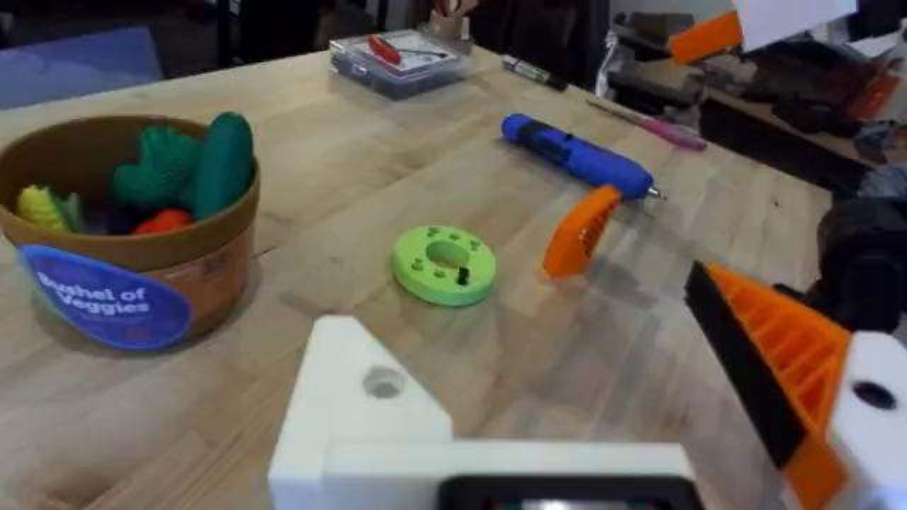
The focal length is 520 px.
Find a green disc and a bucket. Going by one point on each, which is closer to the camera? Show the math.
Green disc: pixel (445, 264), depth ~ 45.5 cm
Bucket: pixel (67, 156), depth ~ 32.5 cm
Depths: 32.5 < 45.5
Answer: bucket
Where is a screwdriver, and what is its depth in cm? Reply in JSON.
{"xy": [688, 140], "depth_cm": 83.4}
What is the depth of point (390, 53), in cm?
73.0
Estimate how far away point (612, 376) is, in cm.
39.7
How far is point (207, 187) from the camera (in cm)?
30.9
